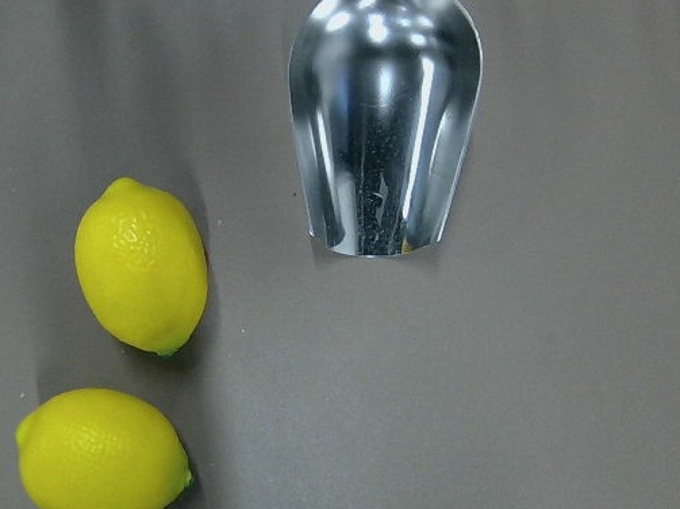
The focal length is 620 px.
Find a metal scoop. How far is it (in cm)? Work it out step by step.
Pixel: (385, 53)
Edges: (289, 70), (480, 70)
Size in the image = 480 - 289 = 191 px
Actual size ≈ 9.6 cm
Depth = focal length * actual size / size in the image = 620 * 9.6 / 191 = 31.2 cm
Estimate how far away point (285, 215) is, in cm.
35.5
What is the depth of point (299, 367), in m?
0.36
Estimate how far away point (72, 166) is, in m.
0.36
